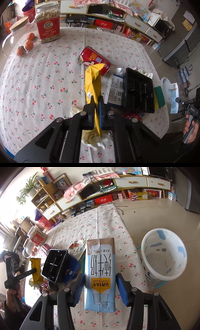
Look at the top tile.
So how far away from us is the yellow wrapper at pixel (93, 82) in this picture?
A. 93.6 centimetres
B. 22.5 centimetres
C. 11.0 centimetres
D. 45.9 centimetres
C.
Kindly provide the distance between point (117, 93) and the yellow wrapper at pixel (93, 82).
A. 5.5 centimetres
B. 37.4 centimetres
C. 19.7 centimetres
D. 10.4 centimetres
D.
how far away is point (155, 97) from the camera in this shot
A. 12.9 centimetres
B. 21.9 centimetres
B.
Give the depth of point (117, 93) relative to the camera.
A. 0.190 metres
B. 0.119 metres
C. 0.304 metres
A.
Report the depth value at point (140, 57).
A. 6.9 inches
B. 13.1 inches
B.
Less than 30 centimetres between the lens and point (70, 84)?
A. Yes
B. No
A.
